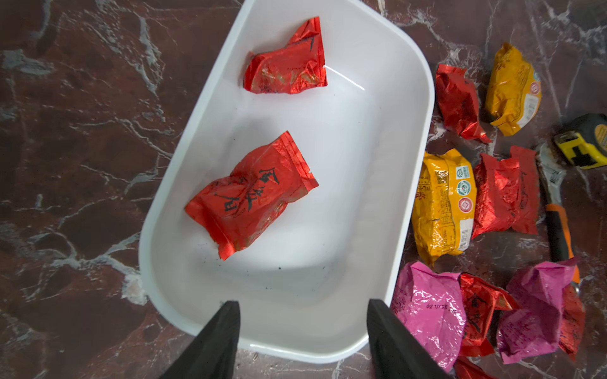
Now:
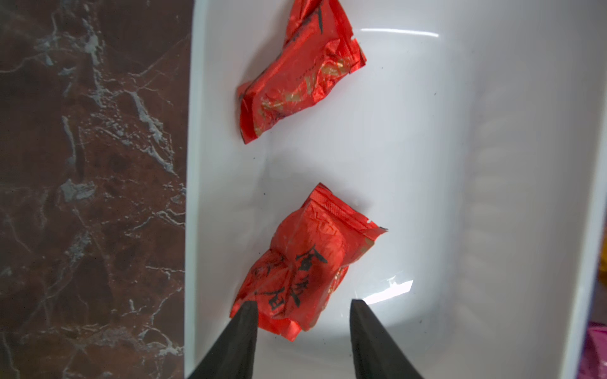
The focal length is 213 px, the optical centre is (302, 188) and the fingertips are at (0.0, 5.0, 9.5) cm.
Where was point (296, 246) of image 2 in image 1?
[261, 164]
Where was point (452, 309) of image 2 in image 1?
[345, 259]
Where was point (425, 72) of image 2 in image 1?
[356, 108]
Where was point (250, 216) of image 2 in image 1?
[220, 148]
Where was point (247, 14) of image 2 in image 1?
[272, 16]
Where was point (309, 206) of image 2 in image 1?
[277, 142]
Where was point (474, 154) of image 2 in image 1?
[373, 161]
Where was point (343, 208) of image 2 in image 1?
[297, 155]
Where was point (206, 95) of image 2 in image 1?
[238, 39]
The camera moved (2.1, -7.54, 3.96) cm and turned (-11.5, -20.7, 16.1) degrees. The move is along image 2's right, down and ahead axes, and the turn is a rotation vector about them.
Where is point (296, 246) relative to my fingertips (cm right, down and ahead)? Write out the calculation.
In image 1: (261, 164)
Lens distortion: small
Without the rotation = (261, 164) rotated by (11.5, 20.7, -16.1) degrees = (326, 122)
Parallax in y = 122 − 246 = -124 px
Pixels from centre = 122 − 188 = -66 px
Depth = (focal length × move down − pixels from centre × move ahead) ÷ parallax = (213 × (-7.54) − (-66) × 3.96) ÷ (-124) = (-1606.02 − (-261.36)) ÷ (-124) = -1344.66 ÷ (-124) = 10.8 cm
Right of the camera ≈ -0.3 cm
Down from the camera ≈ 2.8 cm
From the fingertips = (right, down, depth) − fingertips = (-0.3, 2.8, 10.8) − (0.0, 5.0, 9.5) = (-0.3, -2.2, 1.3) cm
Between the fingers? no
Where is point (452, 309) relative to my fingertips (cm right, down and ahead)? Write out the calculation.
In image 1: (345, 259)
Lens distortion: small
Without the rotation = (345, 259) rotated by (11.5, 20.7, -16.1) degrees = (446, 194)
Parallax in y = 194 − 309 = -115 px
Pixels from centre = 194 − 188 = 6 px
Depth = (focal length × move down − pixels from centre × move ahead) ÷ parallax = (213 × (-7.54) − 6 × 3.96) ÷ (-115) = (-1606.02 − 23.76) ÷ (-115) = -1629.78 ÷ (-115) = 14.2 cm
Right of the camera ≈ 10.0 cm
Down from the camera ≈ 7.6 cm
From the fingertips = (right, down, depth) − fingertips = (10.0, 7.6, 14.2) − (0.0, 5.0, 9.5) = (10.0, 2.6, 4.7) cm
Between the fingers? no
